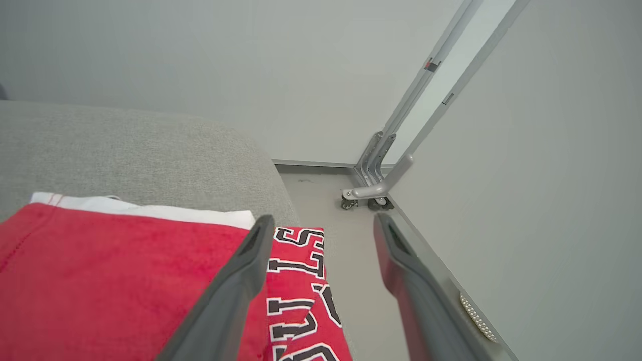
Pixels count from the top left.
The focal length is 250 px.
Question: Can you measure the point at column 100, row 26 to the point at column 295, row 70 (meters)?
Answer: Around 0.383 m.

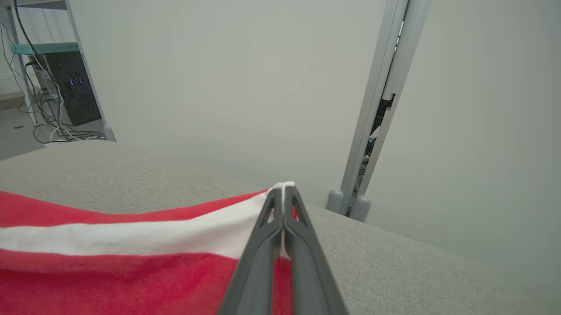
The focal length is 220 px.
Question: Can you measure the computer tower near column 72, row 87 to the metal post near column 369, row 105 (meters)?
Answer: Around 1.709 m.

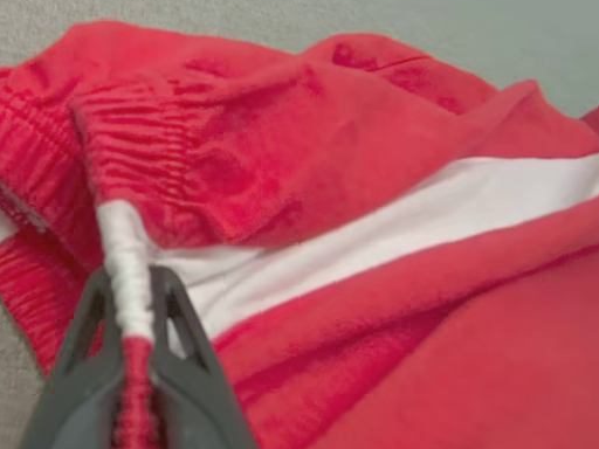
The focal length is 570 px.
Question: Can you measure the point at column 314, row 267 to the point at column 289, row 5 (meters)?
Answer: Around 0.177 m.

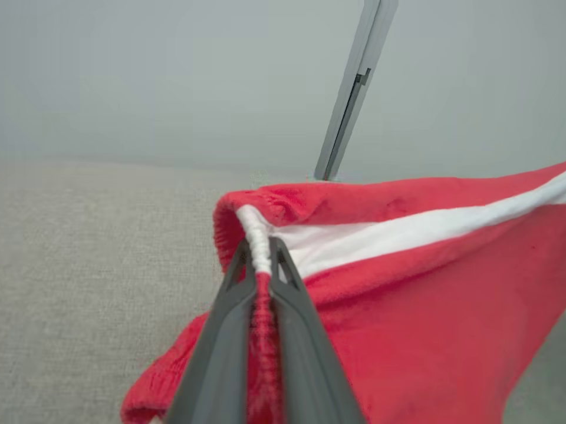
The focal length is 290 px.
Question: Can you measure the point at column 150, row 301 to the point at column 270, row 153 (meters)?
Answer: Around 0.539 m.

